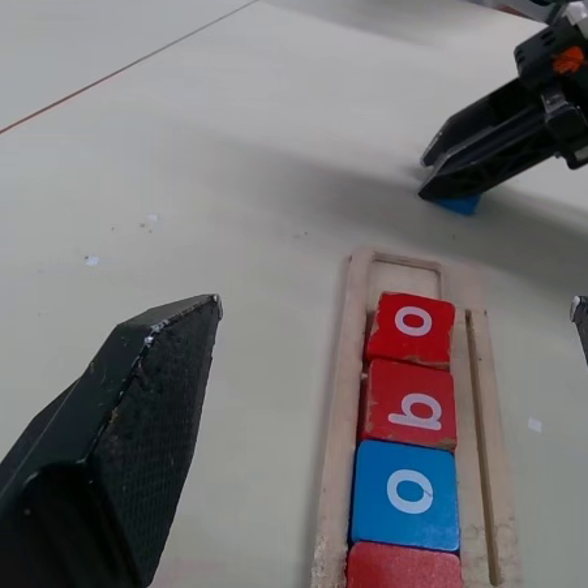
Prompt: Is the blue block @ x=404, y=484 more than 6 cm wide?
A: No
B: Yes
Response: A

Prompt: Would the blue block @ x=404, y=484 need to be nudged right or left to be horizontally centred in the image?
A: left
B: right
Response: A

